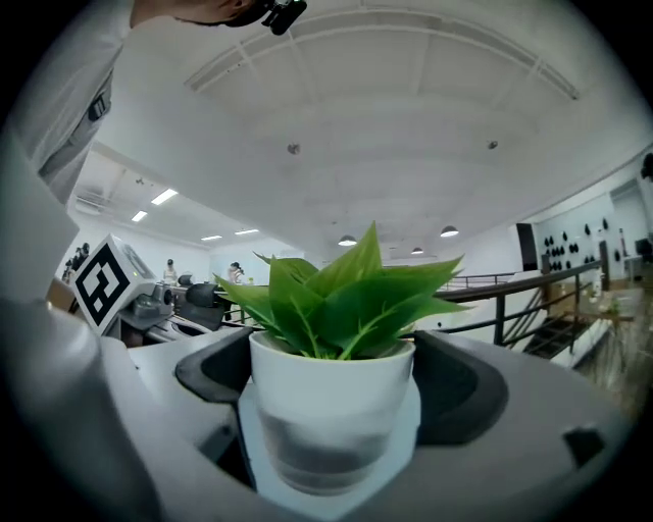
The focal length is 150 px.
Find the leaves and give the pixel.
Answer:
[347,297]

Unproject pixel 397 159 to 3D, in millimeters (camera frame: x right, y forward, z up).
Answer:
(1430, 2883, 2150)

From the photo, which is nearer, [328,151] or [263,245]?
[328,151]

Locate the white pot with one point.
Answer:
(329,409)

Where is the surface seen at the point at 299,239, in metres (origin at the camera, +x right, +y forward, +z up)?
(-1.029, 4.793, 0.594)

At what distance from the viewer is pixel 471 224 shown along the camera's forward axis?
13.043 ft

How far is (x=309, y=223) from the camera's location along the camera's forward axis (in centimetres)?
541.0

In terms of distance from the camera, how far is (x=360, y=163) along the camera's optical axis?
310.0 cm

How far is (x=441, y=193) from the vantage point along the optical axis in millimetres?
3751

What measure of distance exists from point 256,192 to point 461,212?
617.1 centimetres

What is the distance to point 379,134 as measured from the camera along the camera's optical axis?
229.7 cm

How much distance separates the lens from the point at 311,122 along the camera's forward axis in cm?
207.4

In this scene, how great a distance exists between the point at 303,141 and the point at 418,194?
3.43m

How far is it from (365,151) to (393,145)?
0.57 metres

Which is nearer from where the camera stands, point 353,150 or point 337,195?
point 353,150

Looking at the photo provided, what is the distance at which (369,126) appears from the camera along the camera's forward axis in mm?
2164

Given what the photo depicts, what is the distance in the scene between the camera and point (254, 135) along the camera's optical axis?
7.038ft

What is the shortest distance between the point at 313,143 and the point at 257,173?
1.22 meters

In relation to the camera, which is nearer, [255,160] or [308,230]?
[255,160]
